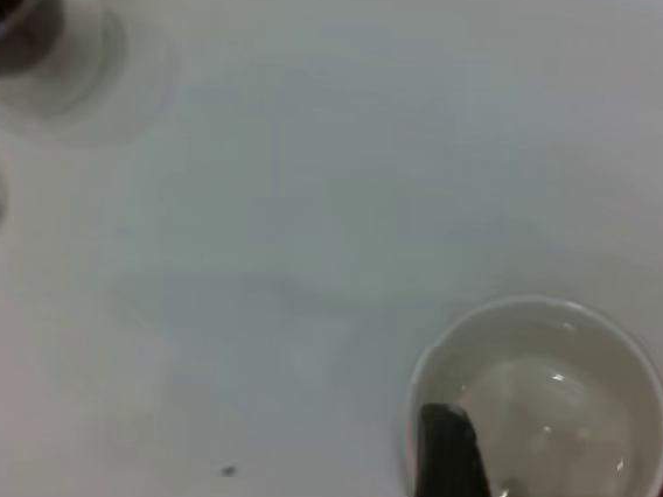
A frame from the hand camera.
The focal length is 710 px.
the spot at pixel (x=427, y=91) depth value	32.3 centimetres
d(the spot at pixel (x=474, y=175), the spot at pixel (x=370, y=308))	7.2 centimetres
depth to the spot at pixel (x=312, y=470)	28.0 centimetres
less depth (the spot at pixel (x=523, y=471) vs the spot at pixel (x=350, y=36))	The spot at pixel (x=523, y=471)
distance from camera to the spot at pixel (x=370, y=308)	29.6 centimetres
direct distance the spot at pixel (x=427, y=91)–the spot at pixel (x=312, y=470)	17.2 centimetres
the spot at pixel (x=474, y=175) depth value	30.4 centimetres
